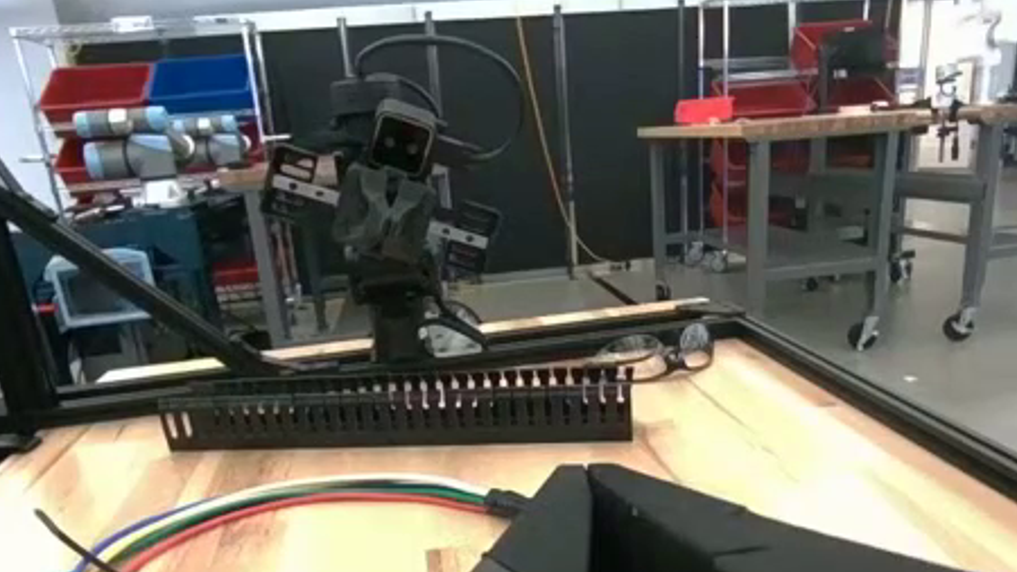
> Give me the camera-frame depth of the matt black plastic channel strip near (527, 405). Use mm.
That's 589 mm.
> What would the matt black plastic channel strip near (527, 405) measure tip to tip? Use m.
Maybe 0.406 m.
